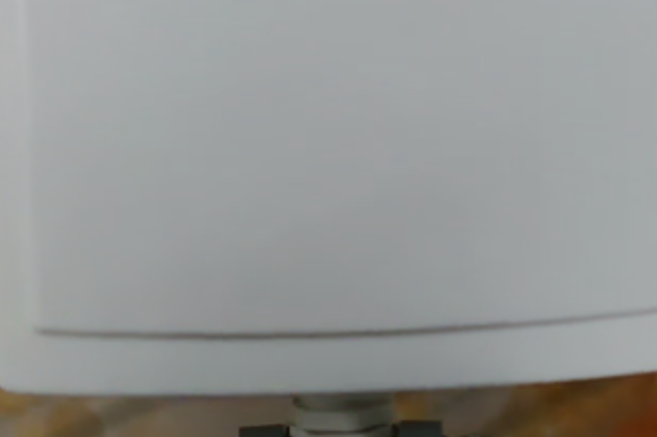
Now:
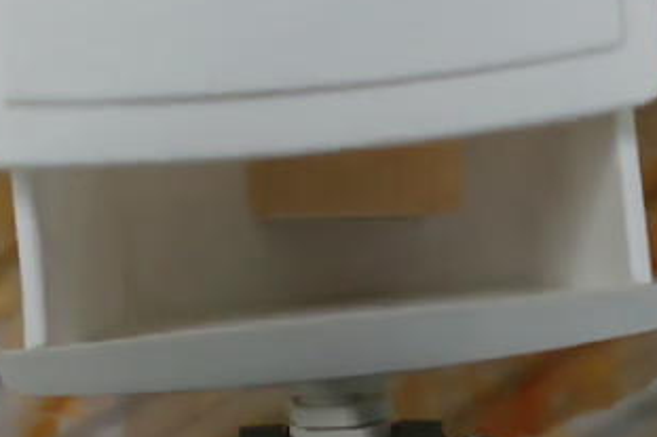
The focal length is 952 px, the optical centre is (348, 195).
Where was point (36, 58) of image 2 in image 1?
[70, 314]
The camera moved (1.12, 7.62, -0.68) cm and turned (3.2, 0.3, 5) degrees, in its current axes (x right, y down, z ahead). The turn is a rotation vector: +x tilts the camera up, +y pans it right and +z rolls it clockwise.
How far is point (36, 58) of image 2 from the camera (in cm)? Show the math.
In image 1: (70, 314)
Lens distortion: small
Without the rotation = (70, 314) rotated by (-3.2, -0.3, -5) degrees = (76, 393)
Parallax in y = 393 - 58 = 335 px
Pixels from centre = 393 - 195 = 198 px
Depth = (focal length · move down - pixels from centre · move ahead) / parallax = (952 · 7.62 - 198 · (-0.68)) / 335 = (7254.24 - (-134.64)) / 335 = 7388.88 / 335 = 22.1 cm
